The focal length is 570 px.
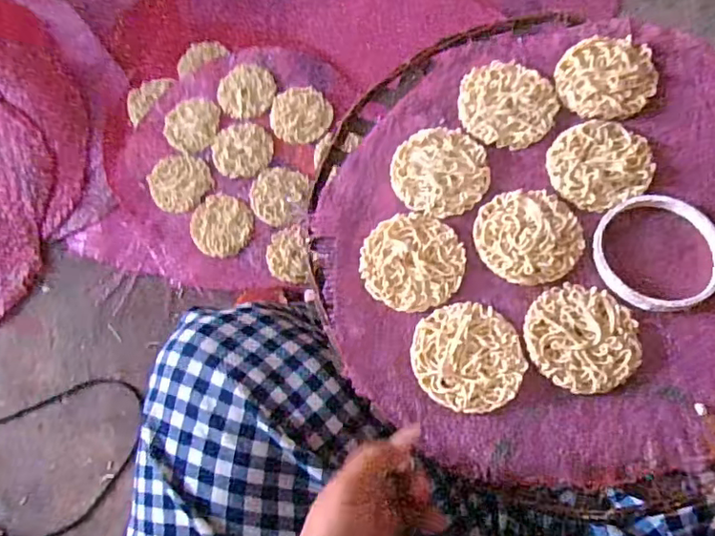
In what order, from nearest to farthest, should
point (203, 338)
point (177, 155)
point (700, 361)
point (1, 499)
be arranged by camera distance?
point (700, 361)
point (203, 338)
point (1, 499)
point (177, 155)

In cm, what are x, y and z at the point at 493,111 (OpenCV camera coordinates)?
(11.1, -12.7, 46.0)

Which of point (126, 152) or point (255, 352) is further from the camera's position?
point (126, 152)

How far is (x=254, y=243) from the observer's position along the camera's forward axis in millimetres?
686

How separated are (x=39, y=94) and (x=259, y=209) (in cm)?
36.7

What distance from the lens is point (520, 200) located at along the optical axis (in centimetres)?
43.3

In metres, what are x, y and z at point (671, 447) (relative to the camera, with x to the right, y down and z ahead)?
(0.203, 0.116, 0.357)

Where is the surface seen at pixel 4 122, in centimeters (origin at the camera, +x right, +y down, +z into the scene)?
(-47.4, -19.5, 78.2)

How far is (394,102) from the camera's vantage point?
0.486m

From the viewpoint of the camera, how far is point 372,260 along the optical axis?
0.426 metres

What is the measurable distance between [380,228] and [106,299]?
41.6 centimetres

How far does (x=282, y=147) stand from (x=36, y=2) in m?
0.426

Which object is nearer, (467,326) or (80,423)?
(467,326)

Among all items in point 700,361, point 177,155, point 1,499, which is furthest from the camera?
point 177,155

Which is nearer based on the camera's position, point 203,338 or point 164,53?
point 203,338

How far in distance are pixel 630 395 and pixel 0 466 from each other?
651 mm

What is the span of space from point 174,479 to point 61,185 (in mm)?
497

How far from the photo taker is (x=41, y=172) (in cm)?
75.3

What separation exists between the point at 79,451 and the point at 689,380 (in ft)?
1.993

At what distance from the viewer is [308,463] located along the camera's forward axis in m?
0.406

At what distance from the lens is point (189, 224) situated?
70.2cm

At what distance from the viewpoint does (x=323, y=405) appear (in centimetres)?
42.8

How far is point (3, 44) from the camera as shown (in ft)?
2.610
